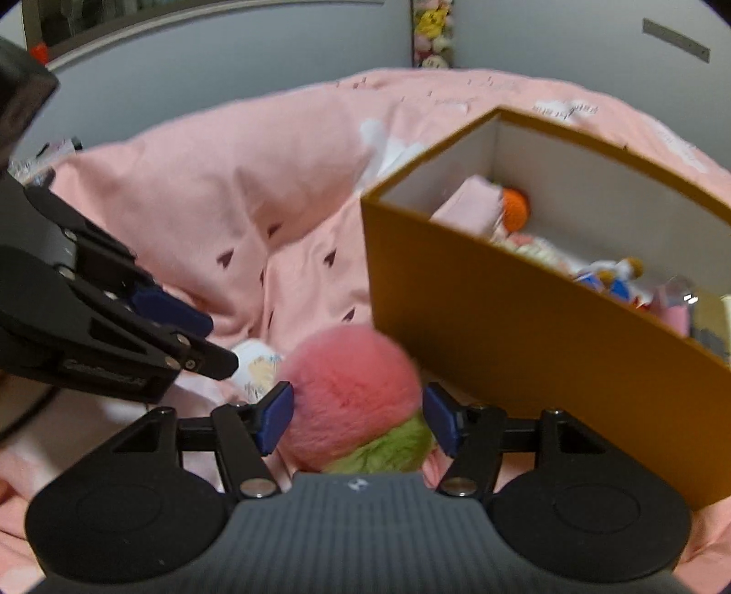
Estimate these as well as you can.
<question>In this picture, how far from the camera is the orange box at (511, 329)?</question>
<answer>Roughly 0.152 m</answer>
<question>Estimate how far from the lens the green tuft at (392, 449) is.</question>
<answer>Roughly 0.132 m</answer>
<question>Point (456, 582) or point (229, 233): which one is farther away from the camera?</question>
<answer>Point (229, 233)</answer>
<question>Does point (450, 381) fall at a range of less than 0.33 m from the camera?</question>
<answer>Yes</answer>
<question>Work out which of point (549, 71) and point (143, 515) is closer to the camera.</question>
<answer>Point (143, 515)</answer>
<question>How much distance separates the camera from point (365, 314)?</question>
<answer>Roughly 0.262 m</answer>
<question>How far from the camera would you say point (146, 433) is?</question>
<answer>Roughly 0.070 m</answer>
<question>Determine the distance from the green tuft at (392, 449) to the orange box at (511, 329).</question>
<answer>Roughly 0.078 m</answer>
